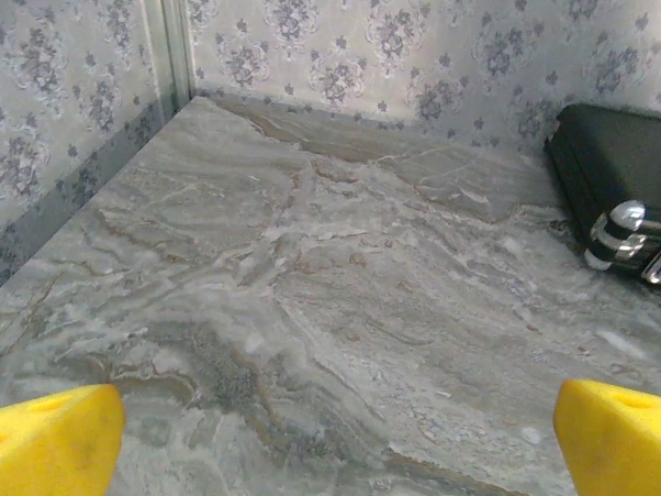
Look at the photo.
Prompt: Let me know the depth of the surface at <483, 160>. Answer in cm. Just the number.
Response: 48.0

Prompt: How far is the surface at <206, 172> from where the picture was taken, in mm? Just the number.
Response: 418

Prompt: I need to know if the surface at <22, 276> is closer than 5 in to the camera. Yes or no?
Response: No.

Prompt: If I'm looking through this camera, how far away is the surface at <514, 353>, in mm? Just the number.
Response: 296

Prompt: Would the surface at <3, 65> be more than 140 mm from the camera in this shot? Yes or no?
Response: Yes.

